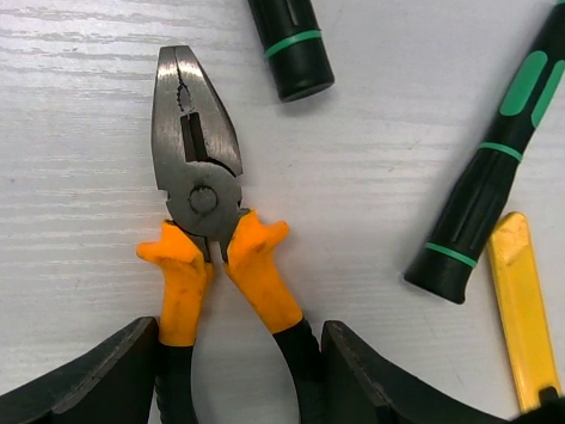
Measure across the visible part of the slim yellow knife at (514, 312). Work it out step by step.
Real size ≈ 1.5 cm
Edge pixels: (499, 315), (543, 307)
Size in pixels = √((543 − 499)² + (315 − 307)²) = 45 px
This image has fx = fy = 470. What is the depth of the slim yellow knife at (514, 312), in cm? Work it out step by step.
Distance from the camera = focal length × real size / size in pixels = 470 × 1.5 / 45 = 15.7 cm
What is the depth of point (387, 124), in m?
0.14
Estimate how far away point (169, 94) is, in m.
0.12
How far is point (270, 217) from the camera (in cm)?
14.6
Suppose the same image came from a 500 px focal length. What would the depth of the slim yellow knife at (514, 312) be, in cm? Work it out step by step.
Distance from the camera = focal length × real size / size in pixels = 500 × 1.5 / 45 = 16.7 cm
